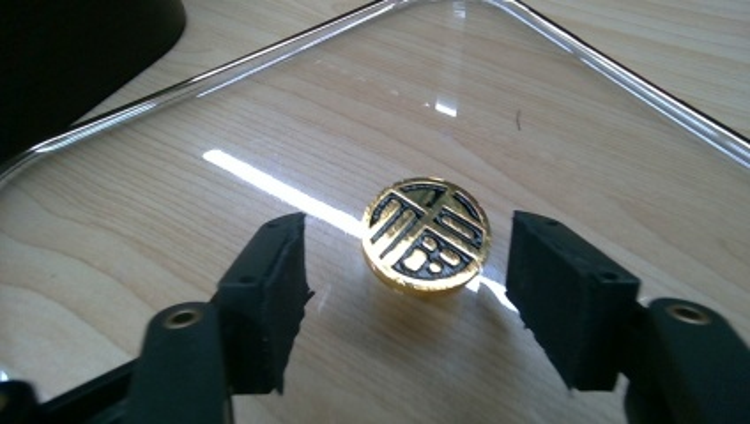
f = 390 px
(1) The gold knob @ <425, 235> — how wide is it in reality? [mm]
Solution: My estimate is 28mm.
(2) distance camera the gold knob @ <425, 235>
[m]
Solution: Estimated at 0.100m.
